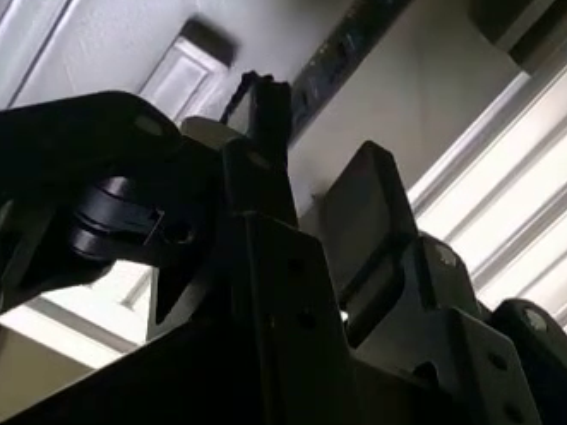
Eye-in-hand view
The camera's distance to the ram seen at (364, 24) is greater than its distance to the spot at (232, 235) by 85 millimeters.
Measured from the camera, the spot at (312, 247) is 97 millimeters away.
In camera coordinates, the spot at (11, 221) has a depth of 84 millimeters.
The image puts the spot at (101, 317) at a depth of 262 millimeters.
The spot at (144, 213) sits 105 millimeters from the camera.
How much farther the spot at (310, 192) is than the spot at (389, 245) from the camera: 103 millimeters.
